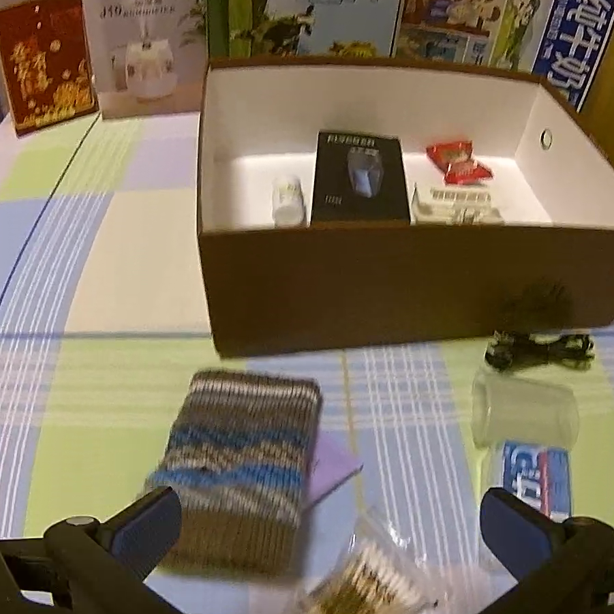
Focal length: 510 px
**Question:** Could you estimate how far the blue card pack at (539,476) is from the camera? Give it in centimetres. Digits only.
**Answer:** 30

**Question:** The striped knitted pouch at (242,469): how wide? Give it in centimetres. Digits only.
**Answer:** 9

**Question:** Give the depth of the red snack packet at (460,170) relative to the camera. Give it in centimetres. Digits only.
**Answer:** 46

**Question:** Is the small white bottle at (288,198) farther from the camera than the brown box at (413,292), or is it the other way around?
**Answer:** small white bottle

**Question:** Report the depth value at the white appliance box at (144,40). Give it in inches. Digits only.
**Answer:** 17

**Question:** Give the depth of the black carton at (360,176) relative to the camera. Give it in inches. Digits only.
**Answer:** 16

